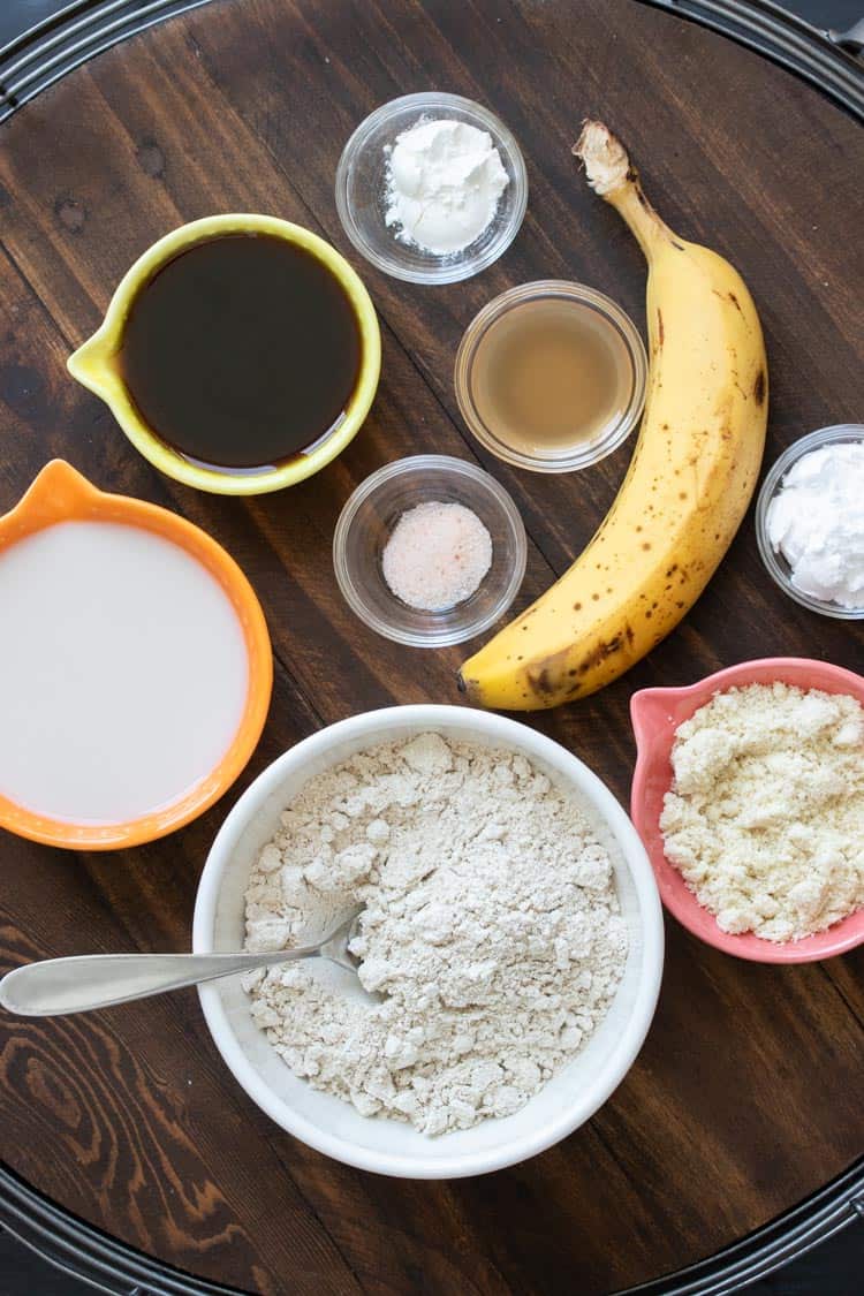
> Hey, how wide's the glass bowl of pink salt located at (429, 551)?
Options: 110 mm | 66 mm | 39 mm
66 mm
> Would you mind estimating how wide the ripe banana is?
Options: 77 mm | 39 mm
39 mm
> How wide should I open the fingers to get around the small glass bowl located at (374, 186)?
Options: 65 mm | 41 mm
65 mm
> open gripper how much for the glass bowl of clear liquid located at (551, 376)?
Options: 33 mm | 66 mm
66 mm
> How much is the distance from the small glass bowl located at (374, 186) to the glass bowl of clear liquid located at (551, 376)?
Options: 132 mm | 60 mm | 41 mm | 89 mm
89 mm
